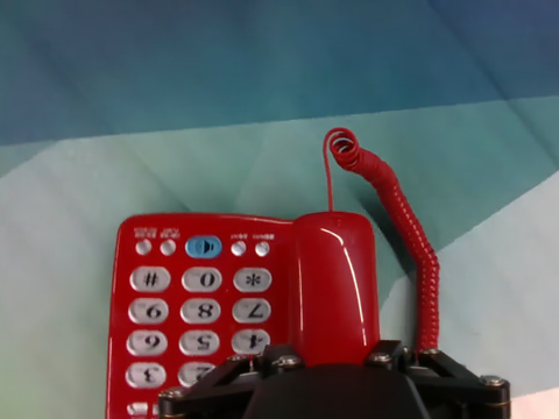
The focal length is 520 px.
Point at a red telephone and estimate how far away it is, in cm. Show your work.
Position in the image: (235, 283)
Edge pixels: (112, 305), (422, 229)
Size in pixels = sqrt((422 - 112)^2 + (305 - 229)^2) = 319 px
True size: about 19.6 cm
Depth = focal length * true size / size in pixels = 520 * 19.6 / 319 = 31.9 cm
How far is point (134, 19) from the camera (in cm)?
33.2
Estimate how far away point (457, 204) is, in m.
0.362
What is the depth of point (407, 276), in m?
0.363
